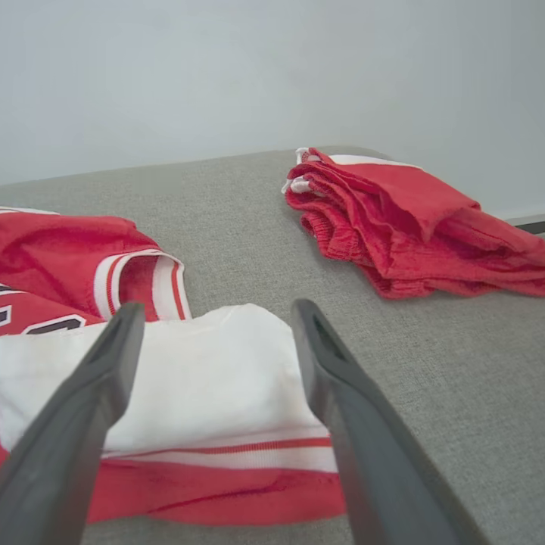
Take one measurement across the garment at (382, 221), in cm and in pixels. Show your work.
Actual size ≈ 17.8 cm
Endpoints: (292, 169), (498, 288)
Size in pixels = √((498 − 292)² + (288 − 169)²) = 238 px
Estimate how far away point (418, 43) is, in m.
0.549
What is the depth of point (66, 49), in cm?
47.1
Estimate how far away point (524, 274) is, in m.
0.242
